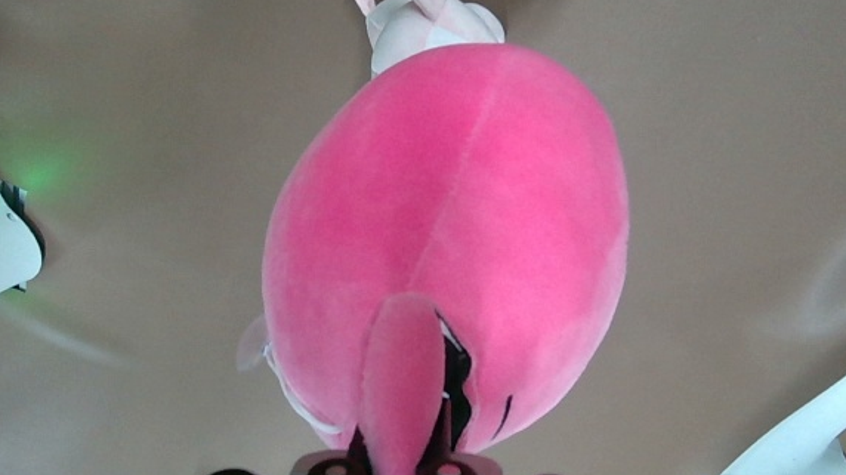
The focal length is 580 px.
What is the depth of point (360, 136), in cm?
19.9
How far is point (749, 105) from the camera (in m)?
0.516
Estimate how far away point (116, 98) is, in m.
0.621
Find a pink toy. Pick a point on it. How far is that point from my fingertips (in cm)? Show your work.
Where the fingertips would meet: pixel (405, 455), depth ≈ 16.4 cm
Pink toy: pixel (456, 206), depth ≈ 17.9 cm
Forward = object depth - fingertip depth = 17.9 - 16.4 = 1.5 cm
Right of the fingertips ≈ 1.5 cm
Down from the fingertips ≈ -7.2 cm
Total distance = √(forward² + right² + down²) = √(1.5² + 1.5² + (-7.2)²) = 7.5 cm
